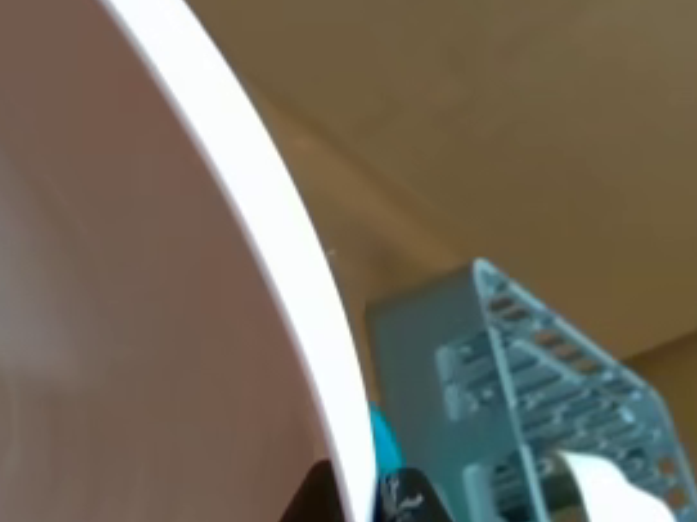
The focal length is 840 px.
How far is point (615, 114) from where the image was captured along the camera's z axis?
814 mm

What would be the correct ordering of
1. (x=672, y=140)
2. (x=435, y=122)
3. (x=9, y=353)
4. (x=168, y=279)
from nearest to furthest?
(x=168, y=279) < (x=9, y=353) < (x=435, y=122) < (x=672, y=140)

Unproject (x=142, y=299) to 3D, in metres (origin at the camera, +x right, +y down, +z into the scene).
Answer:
(-0.028, 0.005, 0.117)

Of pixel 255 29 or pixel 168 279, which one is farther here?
pixel 255 29

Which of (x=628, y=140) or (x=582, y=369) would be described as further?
(x=582, y=369)

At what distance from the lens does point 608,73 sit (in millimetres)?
767

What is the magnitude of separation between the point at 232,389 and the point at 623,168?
839mm

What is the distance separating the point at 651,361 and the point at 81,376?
1.26m

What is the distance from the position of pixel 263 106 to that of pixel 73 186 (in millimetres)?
599

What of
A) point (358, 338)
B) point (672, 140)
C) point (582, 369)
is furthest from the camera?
point (582, 369)

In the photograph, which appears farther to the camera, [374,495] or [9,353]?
[9,353]

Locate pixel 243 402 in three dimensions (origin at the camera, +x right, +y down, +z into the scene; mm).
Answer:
(-14, 19, 113)

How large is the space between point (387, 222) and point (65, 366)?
68.6 centimetres

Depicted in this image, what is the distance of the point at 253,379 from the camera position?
0.362ft

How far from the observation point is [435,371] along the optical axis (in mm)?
659

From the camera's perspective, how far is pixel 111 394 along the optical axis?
12.6 cm

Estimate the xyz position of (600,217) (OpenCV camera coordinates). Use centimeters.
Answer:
(29.1, -5.1, 95.5)

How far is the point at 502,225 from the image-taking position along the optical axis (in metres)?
0.95

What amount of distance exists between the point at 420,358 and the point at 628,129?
0.35 meters

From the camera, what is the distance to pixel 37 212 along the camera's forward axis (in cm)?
12.2

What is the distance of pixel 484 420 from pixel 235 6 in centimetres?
37.9

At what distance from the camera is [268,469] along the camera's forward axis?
0.11 metres

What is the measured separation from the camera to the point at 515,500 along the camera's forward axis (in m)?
0.59
